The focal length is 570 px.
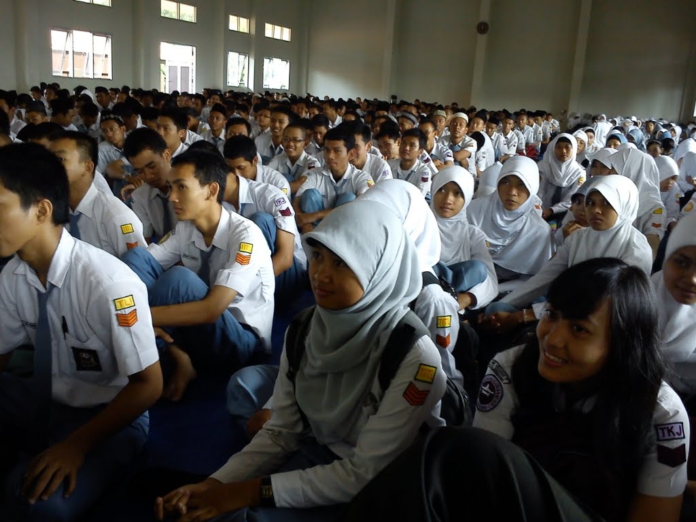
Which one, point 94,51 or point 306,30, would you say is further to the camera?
point 306,30

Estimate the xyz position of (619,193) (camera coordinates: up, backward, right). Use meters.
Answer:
(0.34, -2.89, 1.37)

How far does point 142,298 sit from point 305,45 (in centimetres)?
1841

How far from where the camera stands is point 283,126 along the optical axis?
18.7 ft

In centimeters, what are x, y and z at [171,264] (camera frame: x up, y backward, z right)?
(-2, -276, -85)

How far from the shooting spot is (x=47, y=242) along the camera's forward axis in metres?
1.59

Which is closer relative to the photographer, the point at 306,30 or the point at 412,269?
the point at 412,269

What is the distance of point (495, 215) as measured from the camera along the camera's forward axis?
141 inches

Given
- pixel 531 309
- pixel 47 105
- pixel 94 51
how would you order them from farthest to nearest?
1. pixel 94 51
2. pixel 47 105
3. pixel 531 309

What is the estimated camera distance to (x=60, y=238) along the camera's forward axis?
1596mm

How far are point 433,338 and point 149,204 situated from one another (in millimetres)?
2136

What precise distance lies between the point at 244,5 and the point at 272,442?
1625 cm

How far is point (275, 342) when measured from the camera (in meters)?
2.89

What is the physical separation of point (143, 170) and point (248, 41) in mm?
14059

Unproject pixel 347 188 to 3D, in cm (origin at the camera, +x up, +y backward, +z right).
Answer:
(56, -443, 0)

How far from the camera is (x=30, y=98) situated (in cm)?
838

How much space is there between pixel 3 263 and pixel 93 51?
11371 millimetres

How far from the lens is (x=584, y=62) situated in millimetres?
15336

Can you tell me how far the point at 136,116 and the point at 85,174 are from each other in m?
3.94

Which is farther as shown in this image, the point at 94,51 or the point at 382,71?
the point at 382,71

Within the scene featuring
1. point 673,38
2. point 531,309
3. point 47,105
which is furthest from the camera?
point 673,38

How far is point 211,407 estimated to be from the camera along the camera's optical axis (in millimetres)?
2293

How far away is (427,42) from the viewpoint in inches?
663
